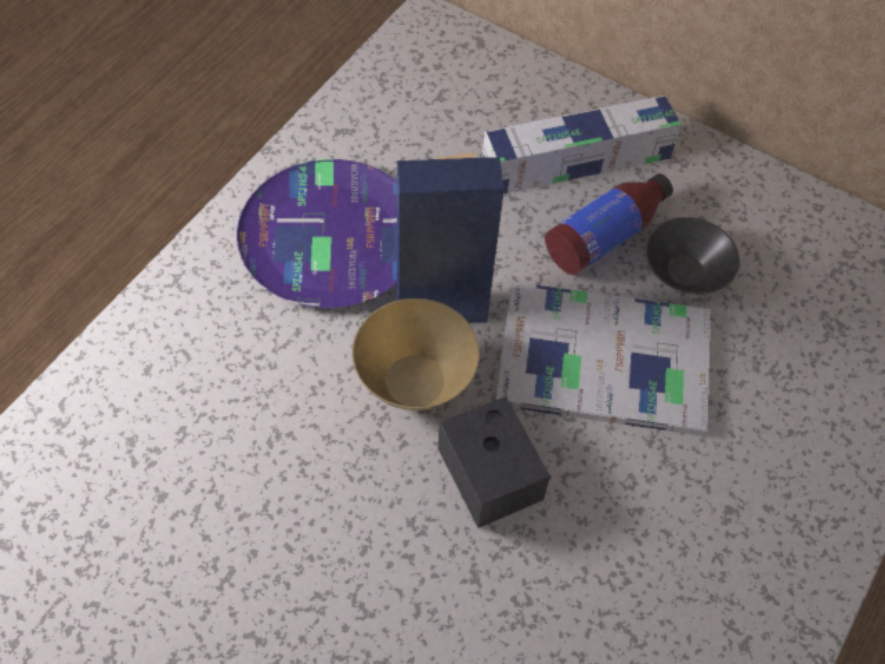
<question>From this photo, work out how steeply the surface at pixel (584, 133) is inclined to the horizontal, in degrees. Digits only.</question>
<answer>0</answer>
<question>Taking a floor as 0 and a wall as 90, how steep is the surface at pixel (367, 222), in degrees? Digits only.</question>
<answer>0</answer>
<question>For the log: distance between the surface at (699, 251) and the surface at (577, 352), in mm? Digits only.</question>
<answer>201</answer>
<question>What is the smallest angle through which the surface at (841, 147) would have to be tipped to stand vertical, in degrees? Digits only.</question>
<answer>0</answer>
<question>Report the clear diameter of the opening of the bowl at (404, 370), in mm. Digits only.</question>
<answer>125</answer>
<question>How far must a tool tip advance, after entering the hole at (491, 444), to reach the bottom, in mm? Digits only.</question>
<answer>9</answer>
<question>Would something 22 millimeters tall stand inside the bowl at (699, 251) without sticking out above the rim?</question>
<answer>Yes</answer>
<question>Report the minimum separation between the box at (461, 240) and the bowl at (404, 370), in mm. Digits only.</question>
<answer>8</answer>
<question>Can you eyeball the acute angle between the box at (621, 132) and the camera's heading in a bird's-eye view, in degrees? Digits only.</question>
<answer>71</answer>
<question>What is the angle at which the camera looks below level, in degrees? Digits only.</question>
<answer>58</answer>
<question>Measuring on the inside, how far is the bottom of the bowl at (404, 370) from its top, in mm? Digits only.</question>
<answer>59</answer>
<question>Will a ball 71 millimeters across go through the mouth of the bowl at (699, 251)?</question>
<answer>Yes</answer>
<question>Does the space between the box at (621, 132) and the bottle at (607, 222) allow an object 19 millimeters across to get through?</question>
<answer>Yes</answer>
